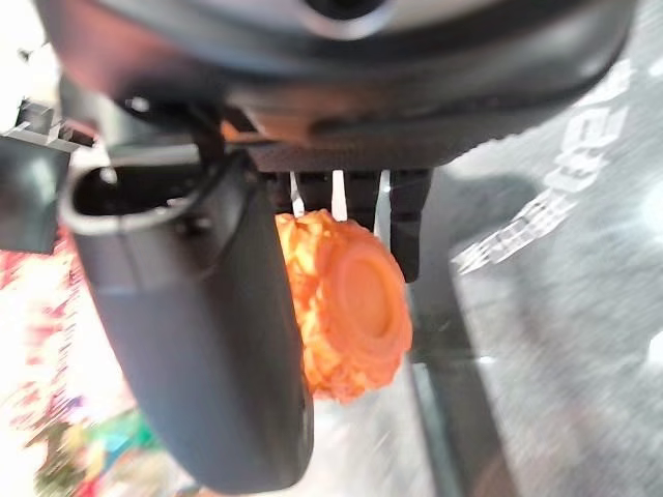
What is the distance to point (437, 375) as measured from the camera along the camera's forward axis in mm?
223

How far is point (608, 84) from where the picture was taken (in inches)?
6.06

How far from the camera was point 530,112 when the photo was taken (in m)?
0.05

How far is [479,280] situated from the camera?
8.01 inches

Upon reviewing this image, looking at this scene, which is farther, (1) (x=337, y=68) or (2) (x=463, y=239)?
(2) (x=463, y=239)

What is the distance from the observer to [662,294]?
0.436ft

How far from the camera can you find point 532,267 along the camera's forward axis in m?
0.18

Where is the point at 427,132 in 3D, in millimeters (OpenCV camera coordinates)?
(17, -22, 56)

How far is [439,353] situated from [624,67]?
188 millimetres

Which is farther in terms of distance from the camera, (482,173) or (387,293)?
(482,173)

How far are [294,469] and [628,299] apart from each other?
16.3cm

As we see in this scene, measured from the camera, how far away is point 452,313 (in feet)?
0.72

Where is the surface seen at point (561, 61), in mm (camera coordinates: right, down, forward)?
(32, -27, 43)

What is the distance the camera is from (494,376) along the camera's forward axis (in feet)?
0.63

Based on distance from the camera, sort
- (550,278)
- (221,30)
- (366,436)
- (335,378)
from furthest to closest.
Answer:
(366,436), (550,278), (335,378), (221,30)

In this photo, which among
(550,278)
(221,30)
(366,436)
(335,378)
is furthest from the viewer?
(366,436)

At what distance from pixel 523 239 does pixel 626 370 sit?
77mm

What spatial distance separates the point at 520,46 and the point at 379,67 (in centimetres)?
1.8

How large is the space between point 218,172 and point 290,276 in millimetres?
59

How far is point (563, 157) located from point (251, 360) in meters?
0.19

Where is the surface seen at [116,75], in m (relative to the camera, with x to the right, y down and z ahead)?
(-0.029, -0.025, 0.042)

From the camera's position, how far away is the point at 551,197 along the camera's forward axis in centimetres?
17.1

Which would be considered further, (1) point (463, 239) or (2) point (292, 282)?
(1) point (463, 239)
